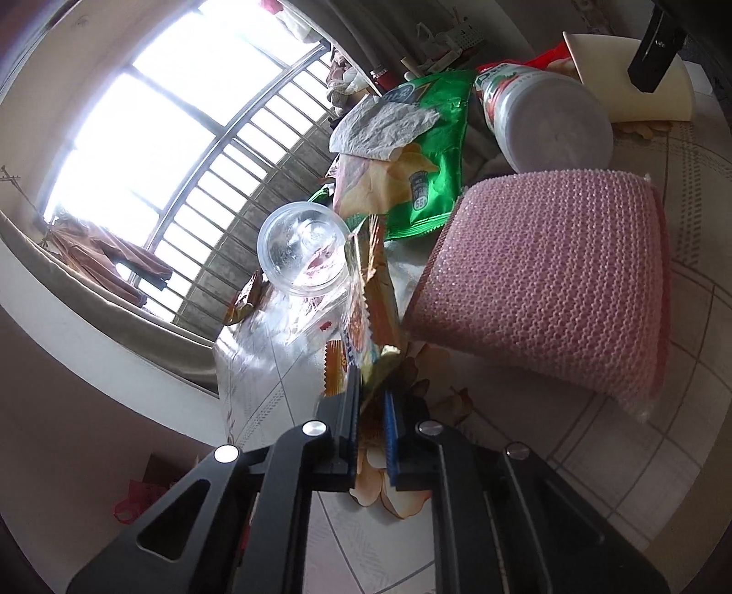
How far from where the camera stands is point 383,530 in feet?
0.315

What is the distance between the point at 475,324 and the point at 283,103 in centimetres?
216.6

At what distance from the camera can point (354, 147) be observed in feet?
0.717

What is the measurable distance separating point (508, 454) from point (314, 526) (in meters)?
0.122

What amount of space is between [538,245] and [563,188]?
27mm

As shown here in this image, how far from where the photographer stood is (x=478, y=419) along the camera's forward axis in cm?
10.0

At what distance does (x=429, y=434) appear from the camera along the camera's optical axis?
7.4 cm

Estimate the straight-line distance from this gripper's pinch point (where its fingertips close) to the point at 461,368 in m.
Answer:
0.045

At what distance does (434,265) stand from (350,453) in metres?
0.080

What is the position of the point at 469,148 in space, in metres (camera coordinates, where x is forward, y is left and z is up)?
(0.165, -0.072, 0.112)

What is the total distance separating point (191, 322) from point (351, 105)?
1875mm

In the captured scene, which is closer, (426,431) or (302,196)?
(426,431)

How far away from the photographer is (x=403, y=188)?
0.591 feet

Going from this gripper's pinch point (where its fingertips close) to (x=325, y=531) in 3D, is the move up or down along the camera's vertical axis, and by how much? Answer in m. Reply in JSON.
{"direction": "down", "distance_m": 0.086}

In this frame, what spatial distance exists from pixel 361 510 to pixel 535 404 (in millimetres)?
93

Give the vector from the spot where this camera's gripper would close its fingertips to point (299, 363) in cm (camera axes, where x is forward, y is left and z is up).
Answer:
(9.6, 5.5, -1.2)

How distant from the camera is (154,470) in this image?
0.609m

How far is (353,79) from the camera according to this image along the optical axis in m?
1.094

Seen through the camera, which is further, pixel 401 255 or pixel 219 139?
pixel 219 139

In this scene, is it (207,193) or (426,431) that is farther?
(207,193)

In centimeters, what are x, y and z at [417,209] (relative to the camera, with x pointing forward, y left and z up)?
(17.2, -3.2, 6.3)

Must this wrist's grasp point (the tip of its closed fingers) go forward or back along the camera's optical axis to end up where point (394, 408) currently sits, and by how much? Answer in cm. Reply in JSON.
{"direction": "back", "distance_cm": 4.2}

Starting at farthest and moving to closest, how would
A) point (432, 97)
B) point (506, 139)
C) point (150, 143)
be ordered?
point (150, 143)
point (432, 97)
point (506, 139)

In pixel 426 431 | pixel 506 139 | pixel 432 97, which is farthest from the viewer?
pixel 432 97

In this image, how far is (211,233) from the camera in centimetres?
171.3

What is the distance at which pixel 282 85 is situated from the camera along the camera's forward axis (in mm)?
1473

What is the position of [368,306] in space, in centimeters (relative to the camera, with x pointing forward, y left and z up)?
(11.1, 0.0, 0.0)
